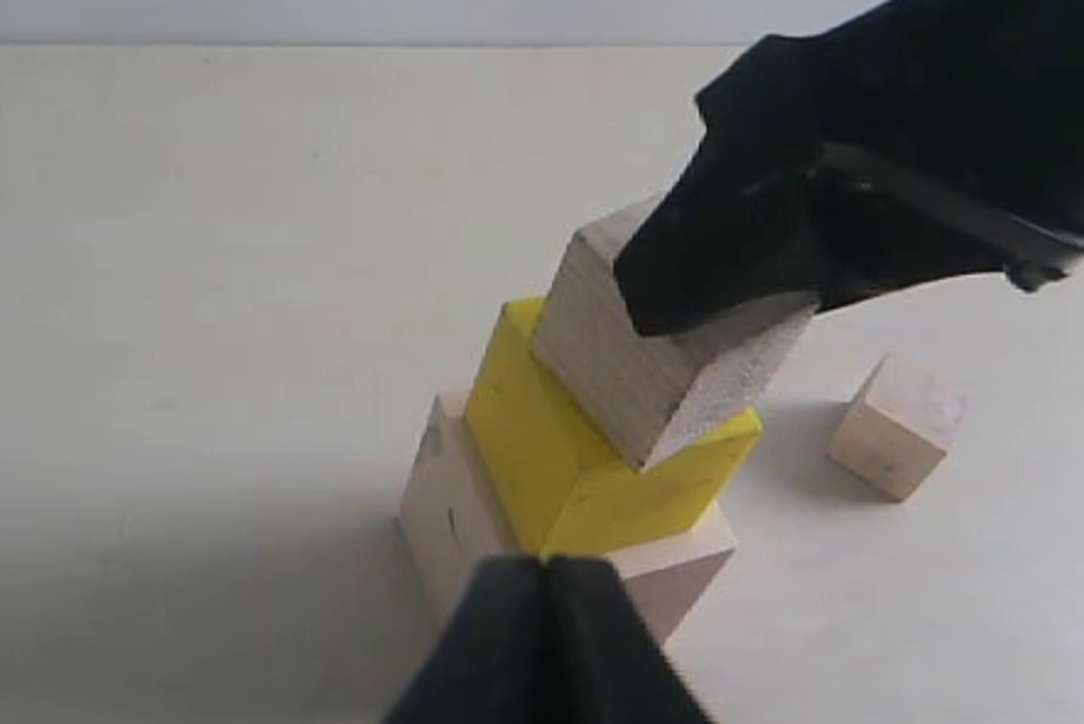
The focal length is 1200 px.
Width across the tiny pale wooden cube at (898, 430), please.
42 mm
